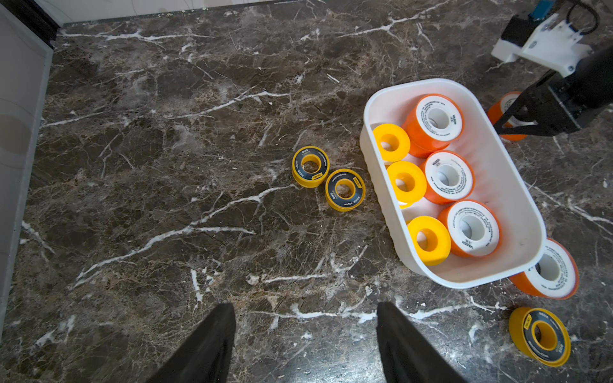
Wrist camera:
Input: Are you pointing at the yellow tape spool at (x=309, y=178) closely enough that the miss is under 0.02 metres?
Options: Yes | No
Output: No
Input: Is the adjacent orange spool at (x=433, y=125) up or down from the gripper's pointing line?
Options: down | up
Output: up
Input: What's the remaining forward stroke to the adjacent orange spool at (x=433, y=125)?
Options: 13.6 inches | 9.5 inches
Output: 9.5 inches
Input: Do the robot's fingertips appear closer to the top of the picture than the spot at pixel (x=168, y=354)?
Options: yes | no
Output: yes
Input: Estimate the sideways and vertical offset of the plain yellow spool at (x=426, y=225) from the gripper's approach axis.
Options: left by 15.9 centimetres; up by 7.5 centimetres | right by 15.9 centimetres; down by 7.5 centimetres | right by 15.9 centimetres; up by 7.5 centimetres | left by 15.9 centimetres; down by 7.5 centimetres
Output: right by 15.9 centimetres; down by 7.5 centimetres
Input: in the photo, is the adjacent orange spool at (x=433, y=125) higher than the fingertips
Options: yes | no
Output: yes
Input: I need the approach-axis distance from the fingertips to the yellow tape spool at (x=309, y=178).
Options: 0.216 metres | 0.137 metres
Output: 0.216 metres
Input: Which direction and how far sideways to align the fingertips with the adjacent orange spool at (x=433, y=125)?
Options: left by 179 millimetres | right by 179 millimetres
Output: right by 179 millimetres
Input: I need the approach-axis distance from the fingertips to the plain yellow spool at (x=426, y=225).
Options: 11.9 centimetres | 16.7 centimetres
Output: 16.7 centimetres
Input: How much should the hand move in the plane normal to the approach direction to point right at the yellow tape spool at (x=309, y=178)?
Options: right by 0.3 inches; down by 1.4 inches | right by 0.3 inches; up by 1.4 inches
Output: right by 0.3 inches; down by 1.4 inches
